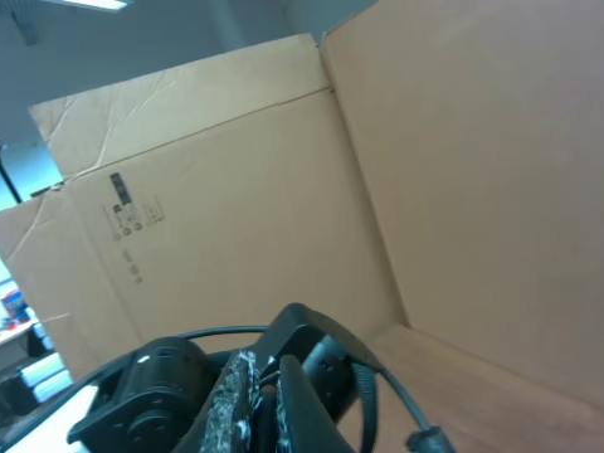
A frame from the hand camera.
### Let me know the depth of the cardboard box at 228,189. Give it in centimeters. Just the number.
91.1

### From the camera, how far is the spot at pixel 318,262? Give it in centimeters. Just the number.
104.2

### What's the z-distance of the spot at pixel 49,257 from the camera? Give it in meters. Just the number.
0.737

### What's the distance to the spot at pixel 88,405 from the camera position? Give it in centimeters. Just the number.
24.7

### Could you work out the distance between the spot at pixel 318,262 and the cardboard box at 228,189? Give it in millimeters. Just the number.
301

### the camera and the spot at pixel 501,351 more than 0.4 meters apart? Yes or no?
Yes.

